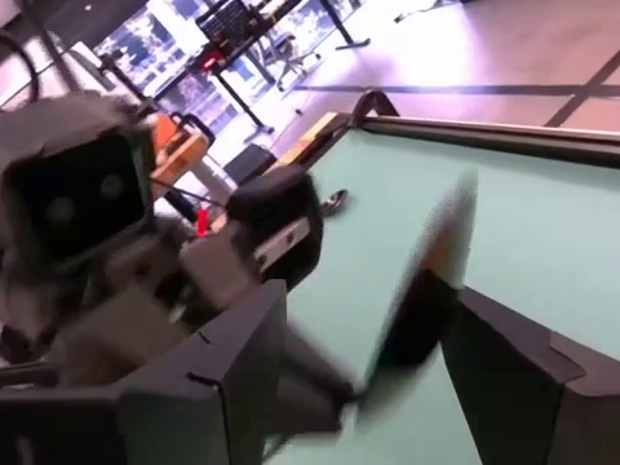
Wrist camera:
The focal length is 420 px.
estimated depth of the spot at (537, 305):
10.6 inches
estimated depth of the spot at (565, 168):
13.1 inches
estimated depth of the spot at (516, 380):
2.8 inches
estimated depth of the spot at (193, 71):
144.7 inches
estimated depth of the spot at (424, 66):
119.5 inches
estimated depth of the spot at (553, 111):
68.8 inches
